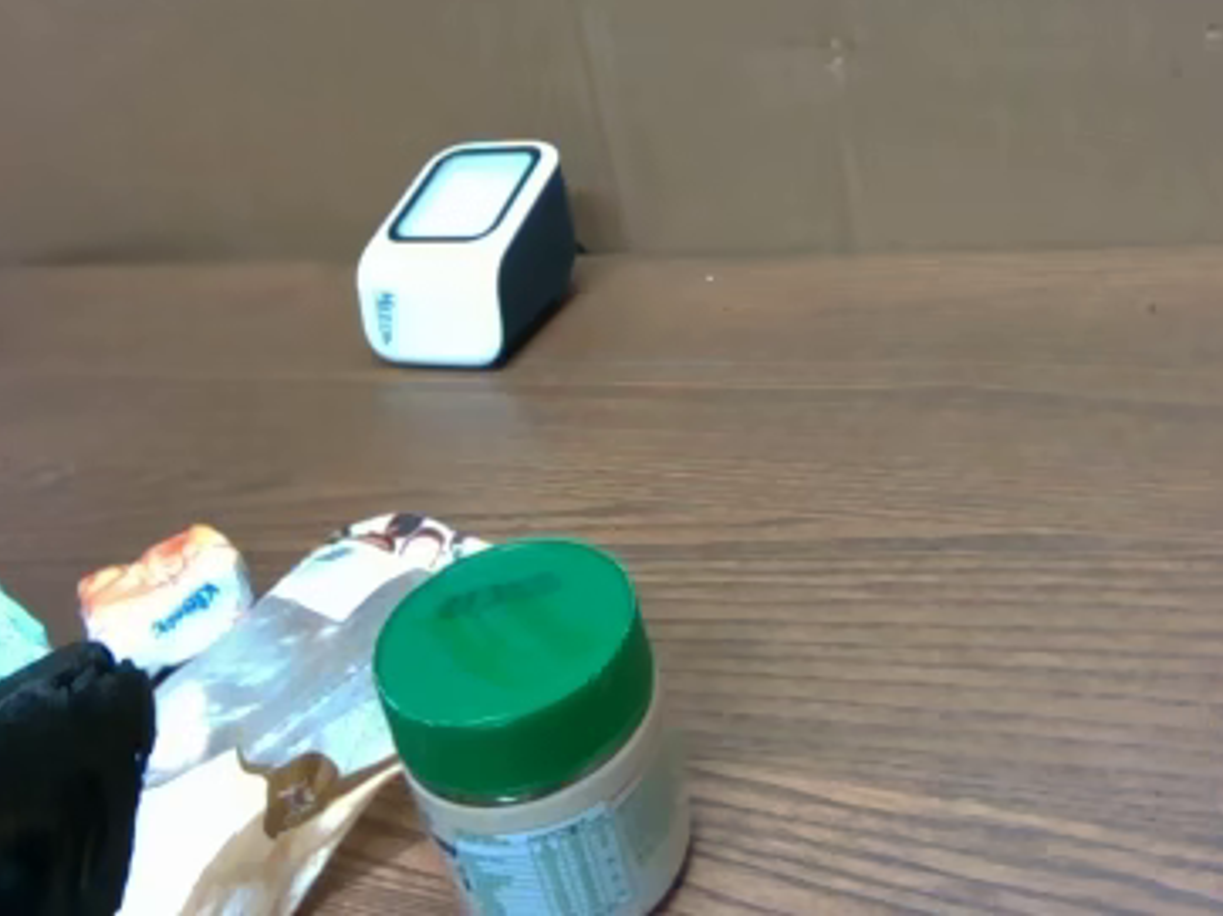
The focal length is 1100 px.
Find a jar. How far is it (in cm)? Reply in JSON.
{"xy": [515, 664], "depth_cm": 25.5}
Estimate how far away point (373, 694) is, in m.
0.317
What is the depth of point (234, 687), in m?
0.330
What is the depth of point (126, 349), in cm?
69.0
